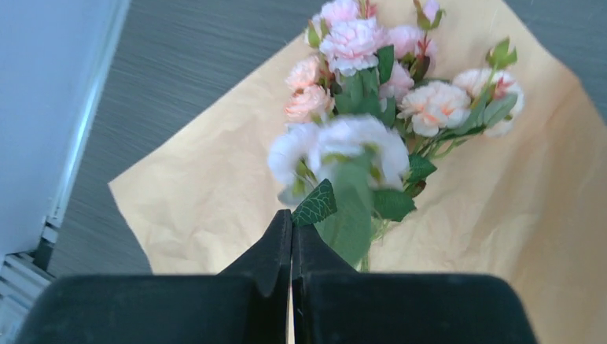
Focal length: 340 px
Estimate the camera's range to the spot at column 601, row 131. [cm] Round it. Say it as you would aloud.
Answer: Thirty-five centimetres
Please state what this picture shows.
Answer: The picture shows a dark gripper positioned over an arrangement of pastel flowers with green leaves on light brown paper.
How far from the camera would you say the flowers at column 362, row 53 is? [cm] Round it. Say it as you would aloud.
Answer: Thirty-five centimetres
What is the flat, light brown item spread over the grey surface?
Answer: A sheet of paper, apparently wrapping paper
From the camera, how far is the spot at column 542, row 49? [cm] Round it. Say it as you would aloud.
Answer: Thirty-eight centimetres
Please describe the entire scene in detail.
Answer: Several pink, peach and white flowers with green leaves lie on a sheet of light brown paper, which rests on a grey surface. A dark gripper extends from the bottom edge of the image, with a green leaf at its tip. A pale blue object with a straight edge is visible on the left side.
